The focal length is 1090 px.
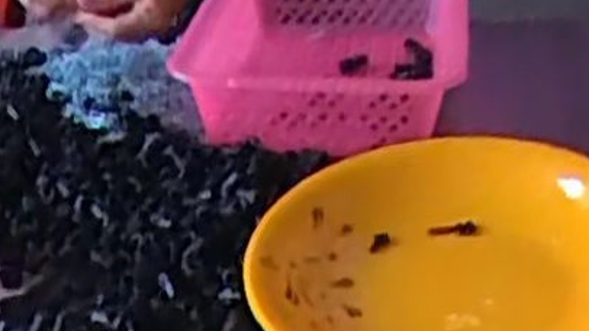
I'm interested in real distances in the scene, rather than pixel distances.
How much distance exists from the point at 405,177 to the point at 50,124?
0.263 m

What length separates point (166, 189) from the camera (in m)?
0.760

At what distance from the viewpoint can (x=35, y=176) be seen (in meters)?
0.776

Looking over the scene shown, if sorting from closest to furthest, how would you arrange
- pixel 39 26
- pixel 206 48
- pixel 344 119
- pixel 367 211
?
pixel 367 211
pixel 344 119
pixel 206 48
pixel 39 26

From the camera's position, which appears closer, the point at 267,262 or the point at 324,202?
the point at 267,262

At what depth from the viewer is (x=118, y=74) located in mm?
880

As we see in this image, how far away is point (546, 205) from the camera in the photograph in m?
0.688

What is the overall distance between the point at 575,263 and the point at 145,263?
0.263 m

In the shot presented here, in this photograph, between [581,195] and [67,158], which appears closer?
[581,195]

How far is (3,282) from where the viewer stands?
0.710 meters

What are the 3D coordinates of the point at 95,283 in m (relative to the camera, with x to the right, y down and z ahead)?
(-0.128, 0.076, 0.703)

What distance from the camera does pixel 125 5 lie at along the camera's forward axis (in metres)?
1.014

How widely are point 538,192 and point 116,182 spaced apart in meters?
0.286

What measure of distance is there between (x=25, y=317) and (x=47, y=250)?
0.199 feet

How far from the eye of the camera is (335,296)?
659 millimetres

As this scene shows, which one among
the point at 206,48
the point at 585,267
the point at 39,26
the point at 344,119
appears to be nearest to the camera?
the point at 585,267

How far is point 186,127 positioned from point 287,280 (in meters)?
0.229

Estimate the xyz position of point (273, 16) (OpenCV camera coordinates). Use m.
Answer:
(-0.020, -0.141, 1.051)

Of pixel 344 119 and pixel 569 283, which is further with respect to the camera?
pixel 344 119

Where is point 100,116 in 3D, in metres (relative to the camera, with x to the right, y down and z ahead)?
(-0.142, -0.036, 0.813)

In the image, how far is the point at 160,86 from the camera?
0.862 metres

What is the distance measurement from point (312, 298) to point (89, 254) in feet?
0.533

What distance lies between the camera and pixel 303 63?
102.8 centimetres
